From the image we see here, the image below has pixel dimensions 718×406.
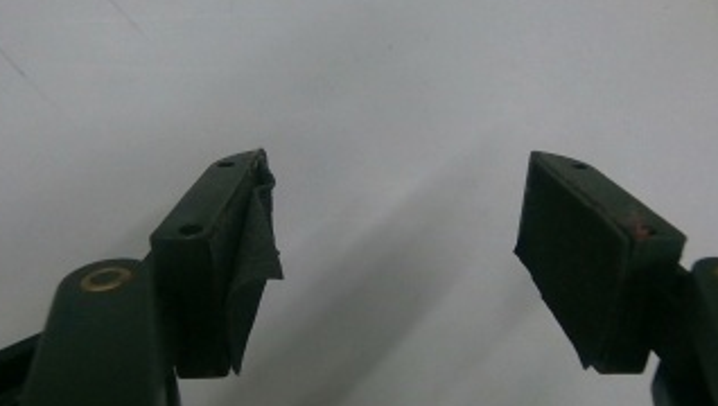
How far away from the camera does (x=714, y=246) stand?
13.6 centimetres

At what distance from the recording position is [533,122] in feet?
0.46

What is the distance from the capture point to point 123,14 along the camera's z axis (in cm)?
13.9

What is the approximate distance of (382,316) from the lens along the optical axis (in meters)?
0.12

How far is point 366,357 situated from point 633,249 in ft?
0.23

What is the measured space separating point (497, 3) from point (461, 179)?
0.06 meters

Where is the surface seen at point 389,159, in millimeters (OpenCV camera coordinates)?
(8, -12, 135)

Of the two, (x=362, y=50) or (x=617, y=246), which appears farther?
(x=362, y=50)

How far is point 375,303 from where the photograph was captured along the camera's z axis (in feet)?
0.41

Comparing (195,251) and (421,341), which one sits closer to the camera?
(195,251)

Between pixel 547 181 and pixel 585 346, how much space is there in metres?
0.03

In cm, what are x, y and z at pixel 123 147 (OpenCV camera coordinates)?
(-6.1, -1.4, 12.9)

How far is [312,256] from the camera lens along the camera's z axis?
0.13 metres

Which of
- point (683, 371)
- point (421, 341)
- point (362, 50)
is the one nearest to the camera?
point (683, 371)

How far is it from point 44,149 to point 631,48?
17.0cm

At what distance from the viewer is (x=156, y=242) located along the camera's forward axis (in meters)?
0.07

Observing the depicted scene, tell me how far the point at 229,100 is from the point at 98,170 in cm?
3.8

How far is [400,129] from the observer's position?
5.40 inches

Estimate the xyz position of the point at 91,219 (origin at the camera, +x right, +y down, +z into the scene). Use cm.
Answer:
(-6.7, 0.4, 12.3)

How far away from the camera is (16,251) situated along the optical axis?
120 mm

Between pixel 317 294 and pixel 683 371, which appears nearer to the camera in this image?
pixel 683 371

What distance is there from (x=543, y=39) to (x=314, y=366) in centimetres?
11.6

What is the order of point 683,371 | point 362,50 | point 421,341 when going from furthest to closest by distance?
point 362,50, point 421,341, point 683,371
